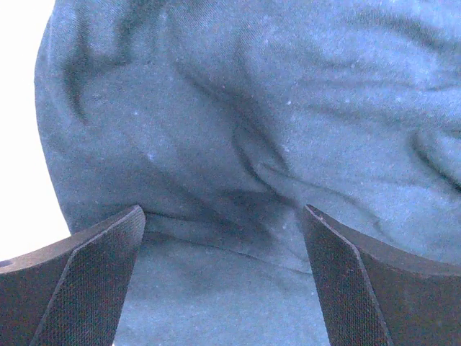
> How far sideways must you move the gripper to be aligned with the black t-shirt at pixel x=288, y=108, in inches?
right 1.3 in
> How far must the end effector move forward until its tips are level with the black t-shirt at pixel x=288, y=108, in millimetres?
32 mm
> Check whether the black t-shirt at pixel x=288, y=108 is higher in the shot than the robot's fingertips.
yes
